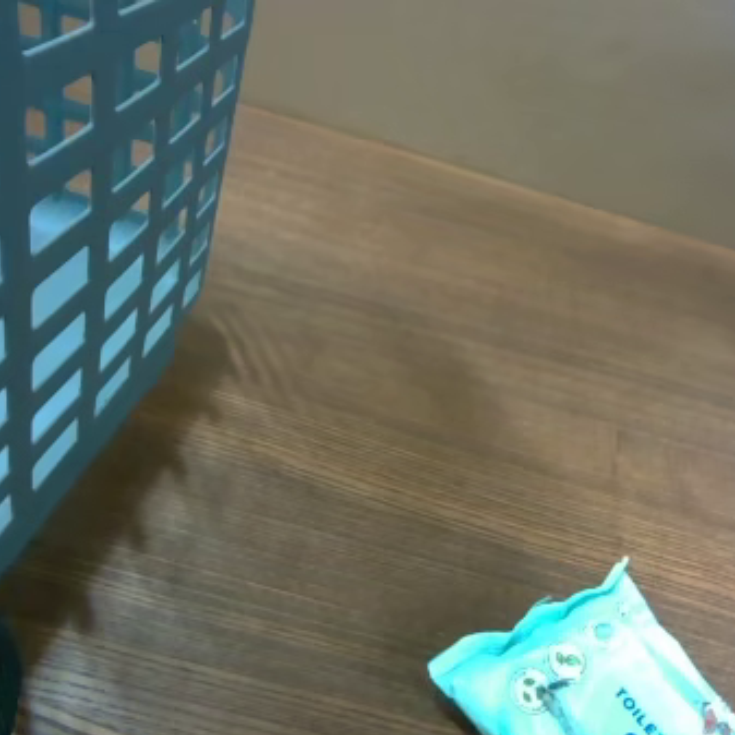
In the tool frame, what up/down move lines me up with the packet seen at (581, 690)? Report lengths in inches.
Down 4.3 in.
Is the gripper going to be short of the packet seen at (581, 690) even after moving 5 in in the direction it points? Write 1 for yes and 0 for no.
0
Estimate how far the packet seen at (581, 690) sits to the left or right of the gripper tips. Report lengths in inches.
Right 2.4 in.
